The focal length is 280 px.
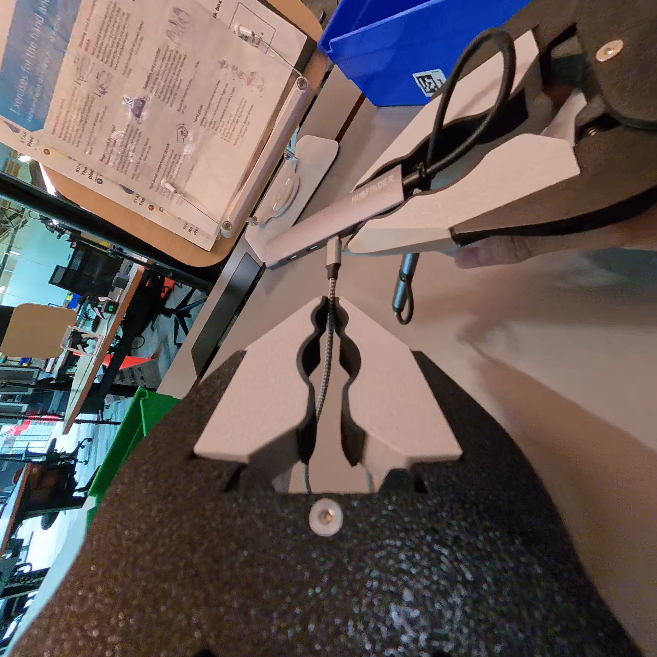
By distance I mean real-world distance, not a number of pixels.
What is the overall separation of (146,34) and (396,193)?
398mm

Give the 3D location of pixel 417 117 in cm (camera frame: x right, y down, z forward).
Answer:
(4.3, -10.1, 13.3)

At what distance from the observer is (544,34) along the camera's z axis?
10.1 cm

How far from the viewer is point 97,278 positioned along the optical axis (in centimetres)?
237.9

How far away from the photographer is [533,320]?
0.189 meters

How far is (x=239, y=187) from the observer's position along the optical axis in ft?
1.168

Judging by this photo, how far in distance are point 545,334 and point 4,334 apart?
2144 millimetres

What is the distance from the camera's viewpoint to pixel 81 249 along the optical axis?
226.7cm

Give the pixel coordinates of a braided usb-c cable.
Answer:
[329,341]

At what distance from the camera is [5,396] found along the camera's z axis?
2.089 m

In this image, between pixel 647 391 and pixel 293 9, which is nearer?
pixel 647 391

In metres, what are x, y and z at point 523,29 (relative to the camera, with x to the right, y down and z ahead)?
(0.075, -0.115, 0.106)

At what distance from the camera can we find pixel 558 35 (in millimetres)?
98

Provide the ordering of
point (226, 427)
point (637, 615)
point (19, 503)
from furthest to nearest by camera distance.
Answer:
point (19, 503), point (637, 615), point (226, 427)

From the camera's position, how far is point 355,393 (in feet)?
0.263

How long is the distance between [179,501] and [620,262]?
24.7 centimetres

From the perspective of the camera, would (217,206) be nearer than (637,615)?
No

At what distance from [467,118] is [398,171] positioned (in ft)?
0.106
